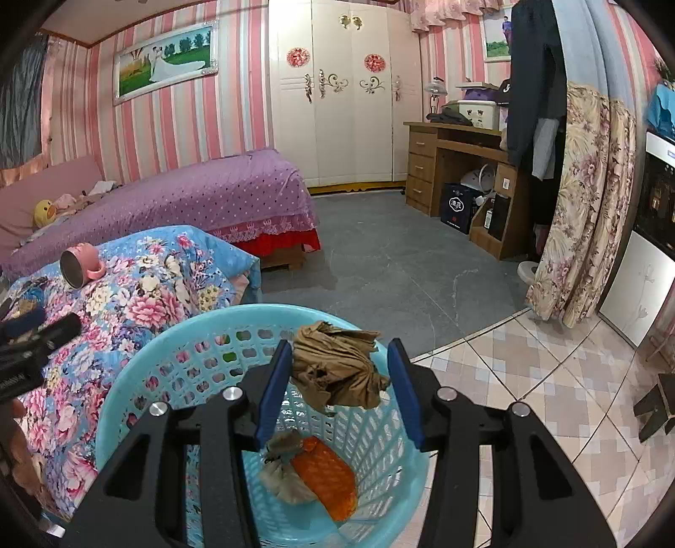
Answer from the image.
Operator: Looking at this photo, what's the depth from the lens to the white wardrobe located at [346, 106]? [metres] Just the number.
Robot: 2.071
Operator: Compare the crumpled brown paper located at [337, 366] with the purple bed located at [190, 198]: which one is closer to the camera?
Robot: crumpled brown paper
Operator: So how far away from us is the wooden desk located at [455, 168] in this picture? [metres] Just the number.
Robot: 1.696
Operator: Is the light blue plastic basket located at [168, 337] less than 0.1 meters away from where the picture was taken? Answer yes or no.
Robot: no
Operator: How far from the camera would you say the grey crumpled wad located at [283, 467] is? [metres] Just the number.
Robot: 0.279
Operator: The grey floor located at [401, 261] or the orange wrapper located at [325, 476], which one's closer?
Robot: orange wrapper
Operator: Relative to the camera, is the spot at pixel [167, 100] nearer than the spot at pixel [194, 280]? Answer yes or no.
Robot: no
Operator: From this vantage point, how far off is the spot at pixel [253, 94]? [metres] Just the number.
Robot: 2.218
